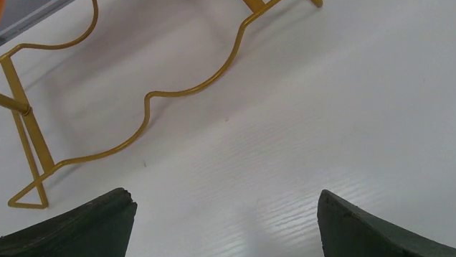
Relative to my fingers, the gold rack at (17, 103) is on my left.
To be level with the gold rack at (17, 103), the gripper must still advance 5.5 inches.
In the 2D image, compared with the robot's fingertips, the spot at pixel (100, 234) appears lower.
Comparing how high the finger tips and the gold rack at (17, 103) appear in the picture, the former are lower.
